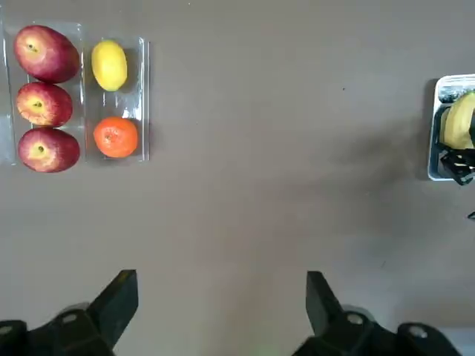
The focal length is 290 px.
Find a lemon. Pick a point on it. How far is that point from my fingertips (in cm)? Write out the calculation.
Where the fingertips would meet: pixel (223, 275), depth ~ 15.6 cm
Lemon: pixel (109, 64), depth ~ 47.5 cm
Forward = object depth - fingertip depth = 47.5 - 15.6 = 31.9 cm
Right of the fingertips ~ -20.7 cm
Down from the fingertips ~ -24.7 cm
Straight-line distance = sqrt(forward**2 + right**2 + down**2) = sqrt(31.9**2 + (-20.7)**2 + (-24.7)**2) = 45.3 cm
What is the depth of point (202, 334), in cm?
67.0
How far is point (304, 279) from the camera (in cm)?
64.0
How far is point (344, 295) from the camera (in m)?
0.648
